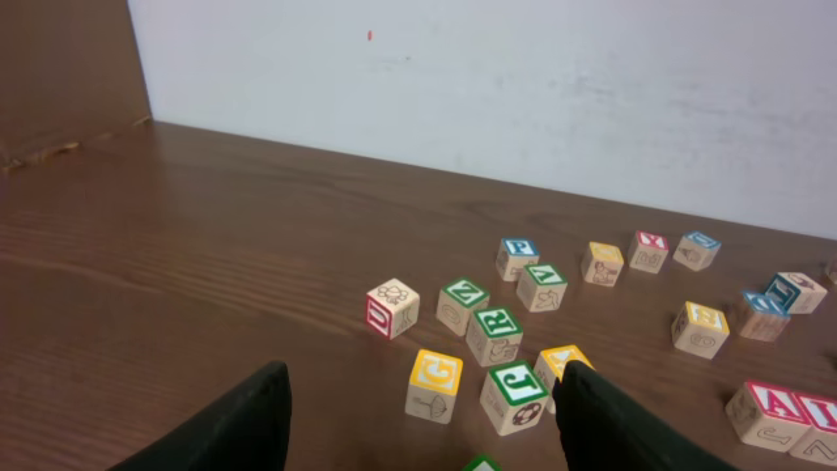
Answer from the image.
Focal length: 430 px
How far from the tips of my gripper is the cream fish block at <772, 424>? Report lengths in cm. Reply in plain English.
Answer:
approx 30 centimetres
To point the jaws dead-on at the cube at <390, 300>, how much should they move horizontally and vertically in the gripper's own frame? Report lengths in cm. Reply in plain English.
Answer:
It's 2 centimetres left and 11 centimetres down.
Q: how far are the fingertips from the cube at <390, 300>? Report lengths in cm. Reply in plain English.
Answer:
The cube at <390, 300> is 22 centimetres away.
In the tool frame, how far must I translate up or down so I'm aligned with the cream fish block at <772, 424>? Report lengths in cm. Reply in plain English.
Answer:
Move the gripper 15 centimetres down.
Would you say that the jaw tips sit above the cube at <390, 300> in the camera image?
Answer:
No.
